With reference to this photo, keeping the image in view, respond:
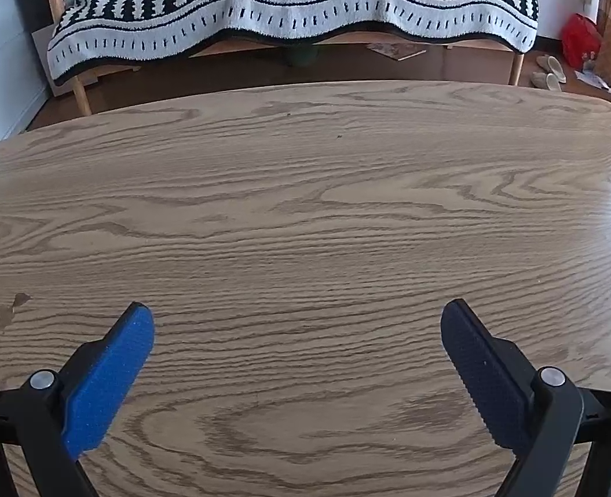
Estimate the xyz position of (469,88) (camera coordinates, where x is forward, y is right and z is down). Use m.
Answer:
(0.405, 0.224, -0.207)

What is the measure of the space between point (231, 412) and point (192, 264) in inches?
4.37

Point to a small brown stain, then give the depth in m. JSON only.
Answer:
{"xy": [13, 308], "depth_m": 0.217}

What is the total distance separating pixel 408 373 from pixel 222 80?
139.8 centimetres

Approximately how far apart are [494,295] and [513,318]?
0.023 meters

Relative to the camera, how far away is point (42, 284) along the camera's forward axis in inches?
9.17

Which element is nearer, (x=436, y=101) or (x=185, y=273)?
(x=185, y=273)

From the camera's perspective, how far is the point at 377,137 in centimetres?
33.6

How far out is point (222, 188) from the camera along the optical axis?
0.973ft

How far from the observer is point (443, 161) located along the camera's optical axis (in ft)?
1.031

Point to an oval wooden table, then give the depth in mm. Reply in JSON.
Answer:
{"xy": [293, 199], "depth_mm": 287}

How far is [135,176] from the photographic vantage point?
30.9 centimetres

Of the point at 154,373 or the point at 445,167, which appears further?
the point at 445,167

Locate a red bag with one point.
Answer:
[581, 40]

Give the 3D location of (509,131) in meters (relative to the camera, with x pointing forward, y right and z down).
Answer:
(0.347, 0.239, -0.127)

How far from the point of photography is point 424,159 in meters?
0.318

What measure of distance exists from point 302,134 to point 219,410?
0.263 meters

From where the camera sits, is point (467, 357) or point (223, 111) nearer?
point (467, 357)

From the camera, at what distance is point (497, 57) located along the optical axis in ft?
5.032

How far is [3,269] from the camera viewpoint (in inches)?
9.40
